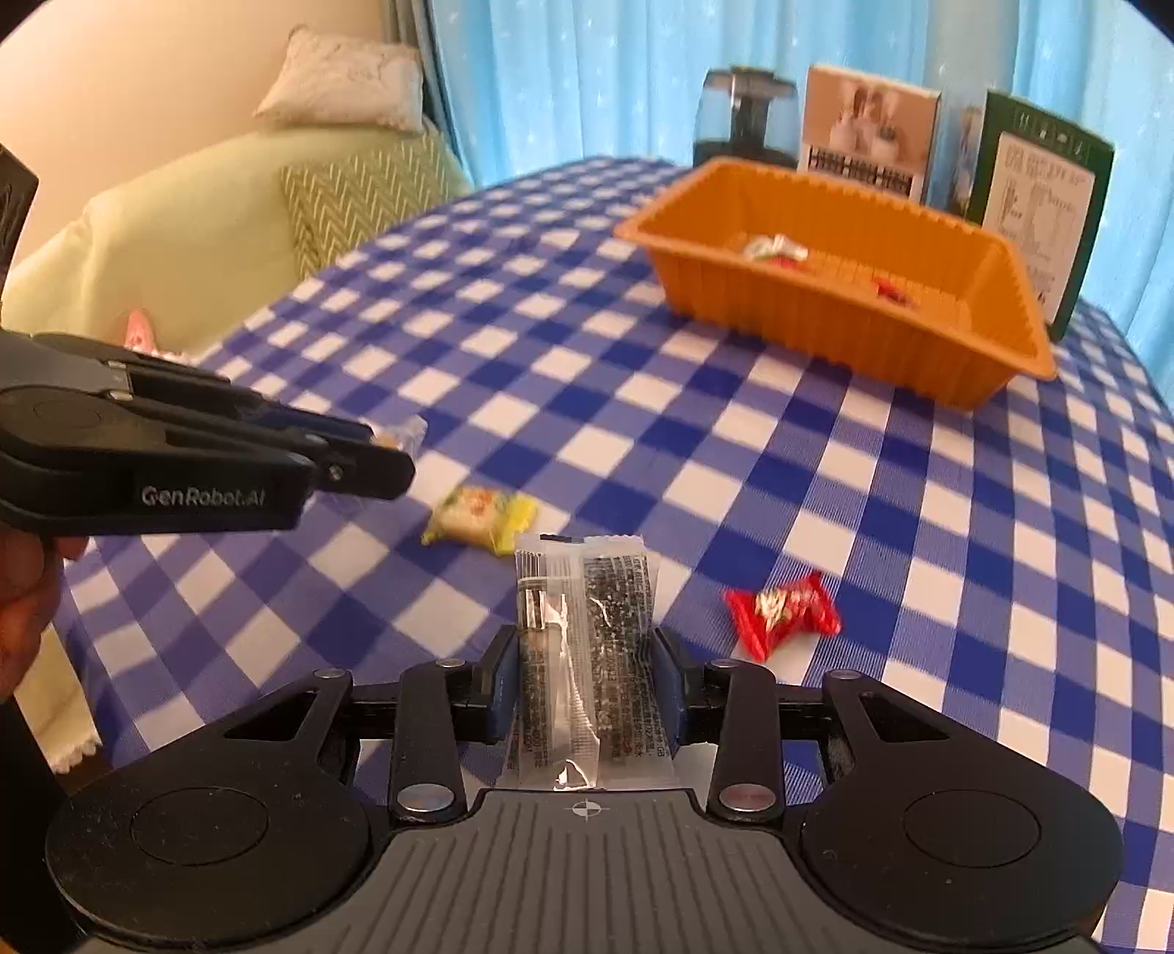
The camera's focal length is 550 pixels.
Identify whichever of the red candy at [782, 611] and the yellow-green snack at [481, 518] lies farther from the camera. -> yellow-green snack
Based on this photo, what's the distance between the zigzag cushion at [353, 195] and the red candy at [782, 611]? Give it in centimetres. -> 127.4
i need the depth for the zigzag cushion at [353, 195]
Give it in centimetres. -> 102.1
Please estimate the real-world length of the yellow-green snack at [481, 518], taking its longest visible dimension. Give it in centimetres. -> 4.2
